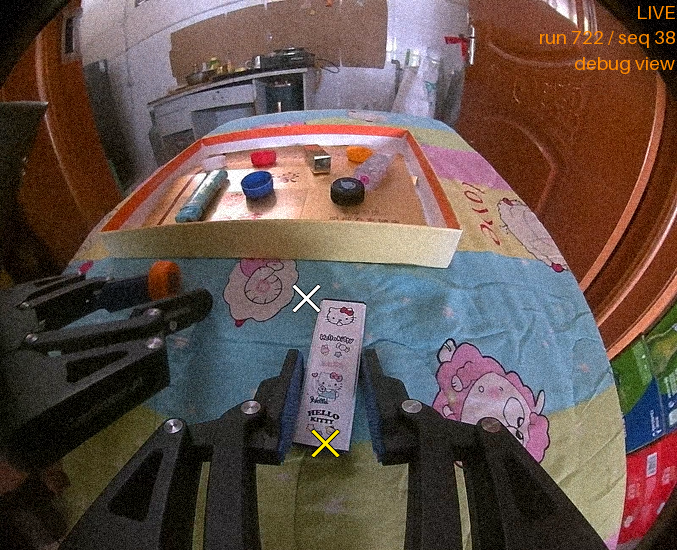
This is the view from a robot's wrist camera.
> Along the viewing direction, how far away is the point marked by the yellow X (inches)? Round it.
4 inches
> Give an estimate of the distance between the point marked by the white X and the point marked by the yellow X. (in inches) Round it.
3 inches
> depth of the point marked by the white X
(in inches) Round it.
6 inches
